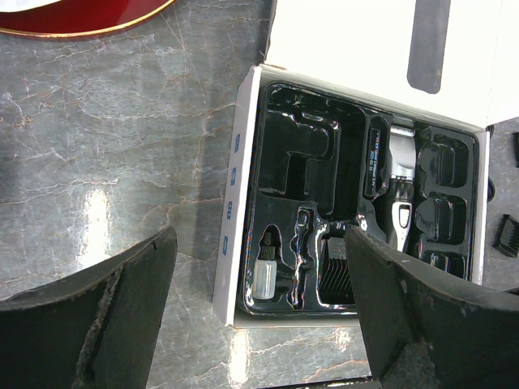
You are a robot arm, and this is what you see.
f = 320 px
1. Which way must the camera pan, left or right, for the black-and-silver clipper to leave the frame without ever passing the middle?
Left
2. Suppose someone rolled the small bottle at (265,267) directly at the black-and-silver clipper. Would it head toward the right or left of the photo?
Right
3. If a banner gradually covered the image from the top down, which of the small bottle at (265,267) or the black-and-silver clipper would be hidden first?
The black-and-silver clipper
